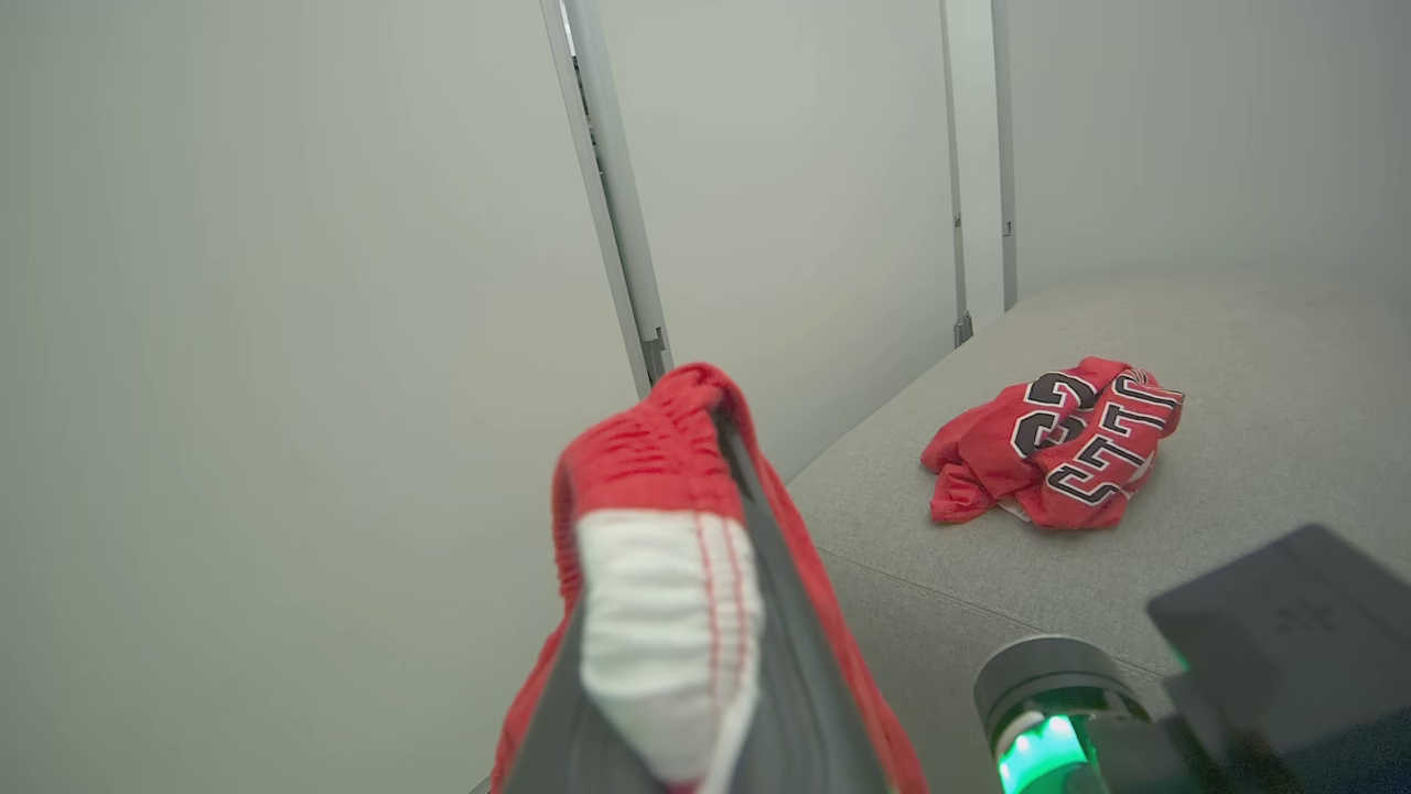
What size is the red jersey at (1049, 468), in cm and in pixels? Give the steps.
Actual span ≈ 12.9 cm
Opposite edges: (1046, 529), (1055, 371)
Apparent span = √((1055 − 1046)² + (529 − 371)²) = 158 px
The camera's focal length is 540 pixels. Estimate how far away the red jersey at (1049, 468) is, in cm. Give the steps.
Depth = focal length × actual span ÷ apparent span = 540 × 12.9 ÷ 158 = 44.1 cm
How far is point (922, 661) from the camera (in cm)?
41.9
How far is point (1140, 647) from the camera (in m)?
0.329
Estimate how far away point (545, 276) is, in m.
0.634
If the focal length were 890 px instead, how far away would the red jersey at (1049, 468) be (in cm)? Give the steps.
Depth = focal length × actual span ÷ apparent span = 890 × 12.9 ÷ 158 = 72.7 cm
